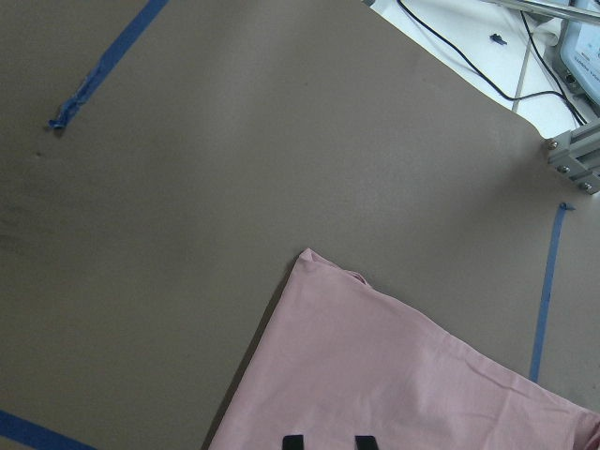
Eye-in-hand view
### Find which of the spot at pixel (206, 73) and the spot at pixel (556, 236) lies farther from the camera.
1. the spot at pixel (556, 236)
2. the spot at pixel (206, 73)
1. the spot at pixel (556, 236)

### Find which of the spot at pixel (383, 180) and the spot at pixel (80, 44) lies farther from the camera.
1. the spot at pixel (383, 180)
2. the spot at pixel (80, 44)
1. the spot at pixel (383, 180)

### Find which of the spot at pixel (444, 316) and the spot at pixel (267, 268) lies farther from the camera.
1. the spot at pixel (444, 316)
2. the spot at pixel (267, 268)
1. the spot at pixel (444, 316)

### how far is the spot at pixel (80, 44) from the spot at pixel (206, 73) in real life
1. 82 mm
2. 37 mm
1. 82 mm

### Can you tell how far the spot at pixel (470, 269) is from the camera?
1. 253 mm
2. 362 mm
2. 362 mm

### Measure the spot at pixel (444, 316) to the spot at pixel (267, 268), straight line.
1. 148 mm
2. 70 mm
1. 148 mm

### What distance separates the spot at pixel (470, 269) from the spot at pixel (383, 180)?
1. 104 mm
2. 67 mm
1. 104 mm

